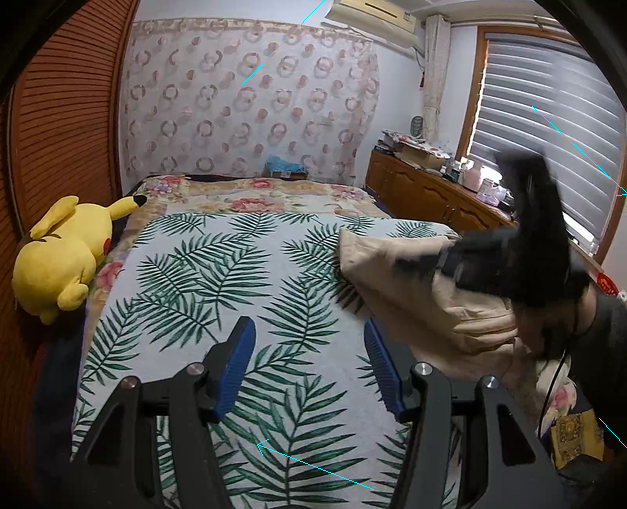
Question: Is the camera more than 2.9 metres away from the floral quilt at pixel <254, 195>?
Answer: no

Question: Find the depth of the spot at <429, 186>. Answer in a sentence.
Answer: It's 1.588 metres away.

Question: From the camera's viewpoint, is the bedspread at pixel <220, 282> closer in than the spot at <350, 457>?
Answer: no

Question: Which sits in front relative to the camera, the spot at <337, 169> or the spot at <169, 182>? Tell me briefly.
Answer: The spot at <169, 182>, I think.

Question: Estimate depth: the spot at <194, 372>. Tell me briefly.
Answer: 0.070 metres from the camera.

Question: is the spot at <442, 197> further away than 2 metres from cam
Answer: no

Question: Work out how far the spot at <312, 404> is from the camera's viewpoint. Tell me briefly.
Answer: Roughly 0.165 metres from the viewpoint.

